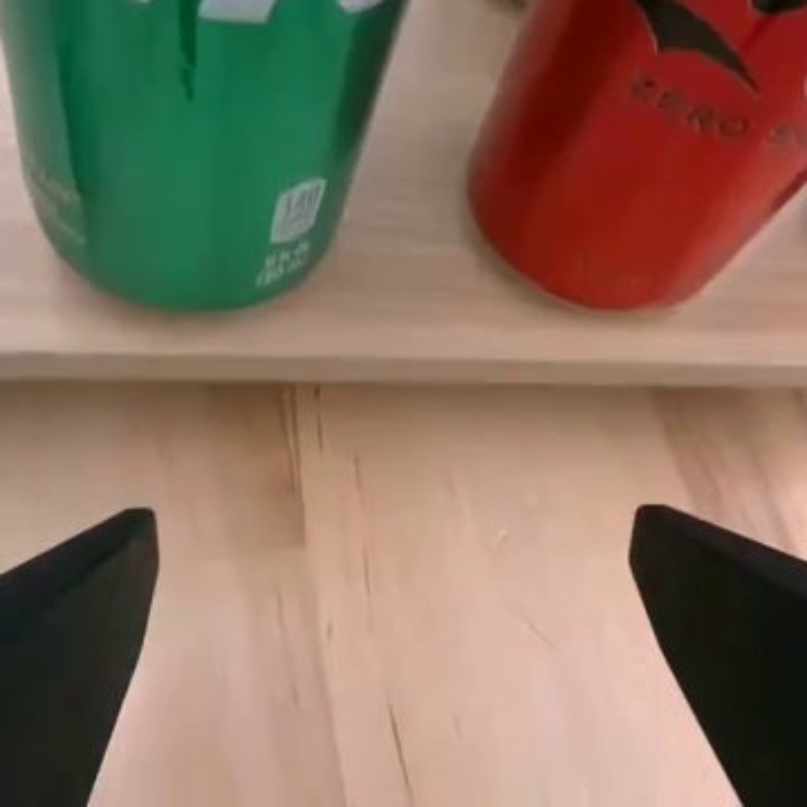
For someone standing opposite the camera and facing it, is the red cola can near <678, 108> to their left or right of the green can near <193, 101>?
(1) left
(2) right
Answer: 1
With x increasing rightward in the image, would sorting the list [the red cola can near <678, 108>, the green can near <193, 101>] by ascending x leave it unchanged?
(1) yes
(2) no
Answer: 2
